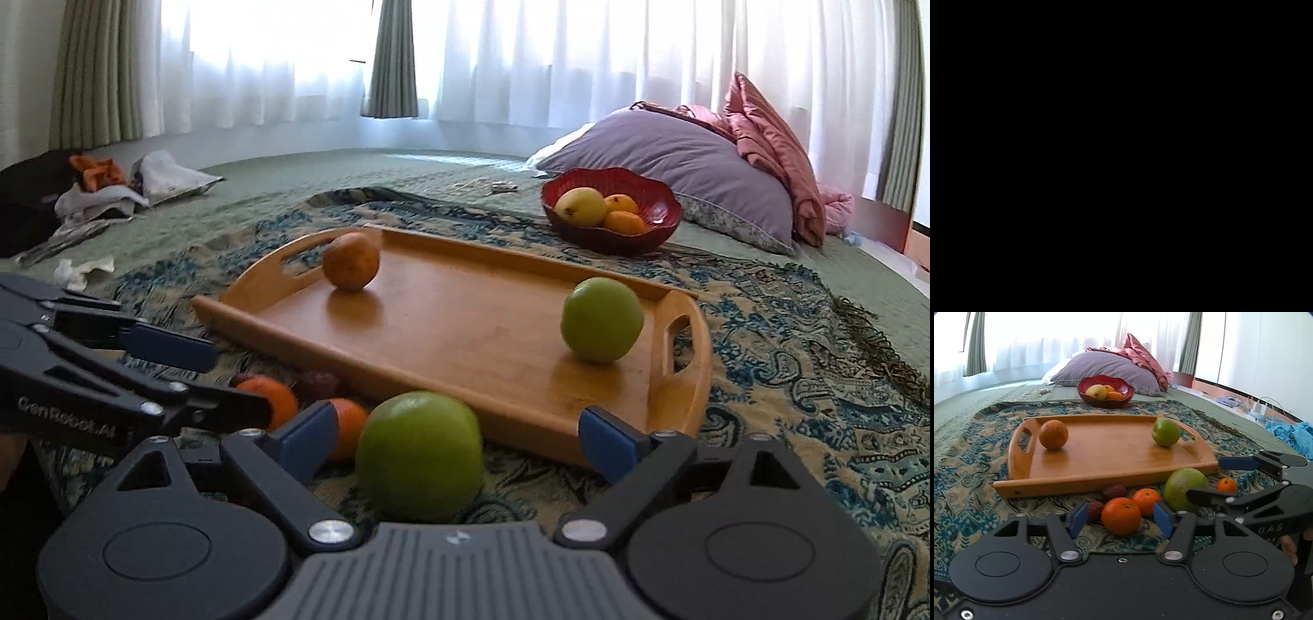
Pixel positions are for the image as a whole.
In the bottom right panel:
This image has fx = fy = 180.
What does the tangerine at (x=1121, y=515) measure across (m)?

roughly 0.042 metres

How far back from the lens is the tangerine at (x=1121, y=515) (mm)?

About 166 millimetres from the camera.

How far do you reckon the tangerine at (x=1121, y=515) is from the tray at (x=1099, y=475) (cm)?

Somewhere around 6.8 centimetres.

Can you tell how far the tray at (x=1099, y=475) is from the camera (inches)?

About 8.6 inches from the camera.

